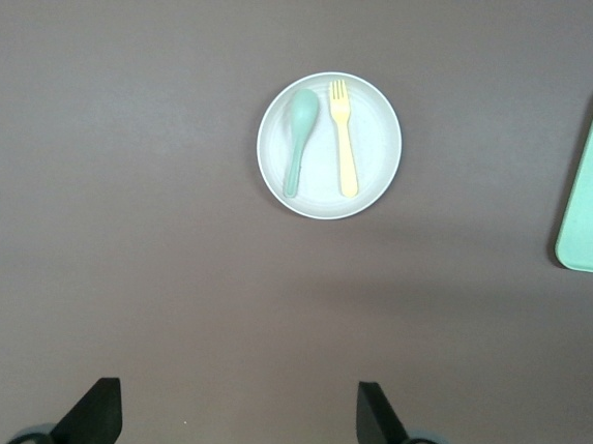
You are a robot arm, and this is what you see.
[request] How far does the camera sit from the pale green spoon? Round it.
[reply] About 22 inches from the camera.
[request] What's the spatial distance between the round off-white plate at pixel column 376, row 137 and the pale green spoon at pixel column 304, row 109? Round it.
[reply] Somewhere around 4 inches.
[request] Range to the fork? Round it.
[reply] It's about 22 inches away.
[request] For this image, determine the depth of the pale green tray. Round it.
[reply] Depth: 23 inches.
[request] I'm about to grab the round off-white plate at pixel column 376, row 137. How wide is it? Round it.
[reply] roughly 8 inches
